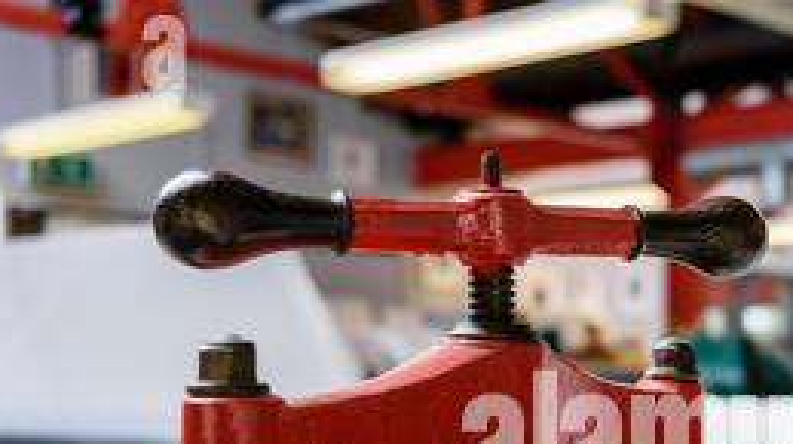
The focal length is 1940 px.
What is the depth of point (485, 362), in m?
1.209
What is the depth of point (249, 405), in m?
1.082
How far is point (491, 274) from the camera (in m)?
1.234
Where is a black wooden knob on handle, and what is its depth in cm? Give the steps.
Position in the image: (243, 222)
Endpoints: (154, 218), (353, 225)
Size in pixels = √((353 − 154)² + (225 − 218)²) = 199 px
True size ≈ 11.1 cm
Depth = focal length × true size / size in pixels = 1940 × 11.1 / 199 = 108.2 cm
